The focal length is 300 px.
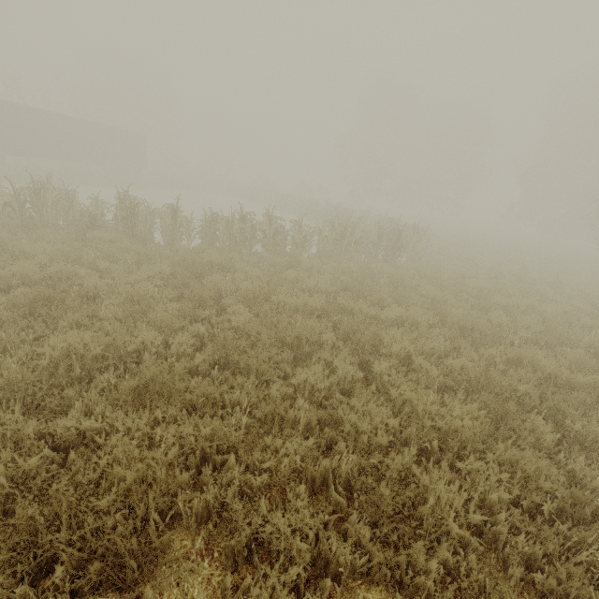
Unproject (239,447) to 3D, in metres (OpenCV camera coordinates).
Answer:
(-0.68, 1.66, 3.36)

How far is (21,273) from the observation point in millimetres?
6488

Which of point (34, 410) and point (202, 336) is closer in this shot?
point (34, 410)

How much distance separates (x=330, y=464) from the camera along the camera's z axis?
315 cm

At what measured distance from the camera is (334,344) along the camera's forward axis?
5.85 m

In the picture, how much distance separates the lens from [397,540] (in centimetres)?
260

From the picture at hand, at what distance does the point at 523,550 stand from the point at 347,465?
170cm

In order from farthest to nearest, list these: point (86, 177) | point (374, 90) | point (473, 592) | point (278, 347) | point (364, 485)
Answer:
point (374, 90)
point (86, 177)
point (278, 347)
point (364, 485)
point (473, 592)

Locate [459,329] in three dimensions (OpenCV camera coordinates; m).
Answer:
(3.74, 0.71, 7.02)

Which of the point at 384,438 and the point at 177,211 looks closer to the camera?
the point at 384,438

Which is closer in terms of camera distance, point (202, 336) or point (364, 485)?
point (364, 485)

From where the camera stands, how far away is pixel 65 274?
6.67m

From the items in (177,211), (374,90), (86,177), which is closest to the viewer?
(177,211)

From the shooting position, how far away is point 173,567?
95.7 inches

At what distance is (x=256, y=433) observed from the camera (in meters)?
3.71

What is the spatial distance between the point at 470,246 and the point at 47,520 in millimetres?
23368

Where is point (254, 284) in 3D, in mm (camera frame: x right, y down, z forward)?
(-1138, -387, 7508)
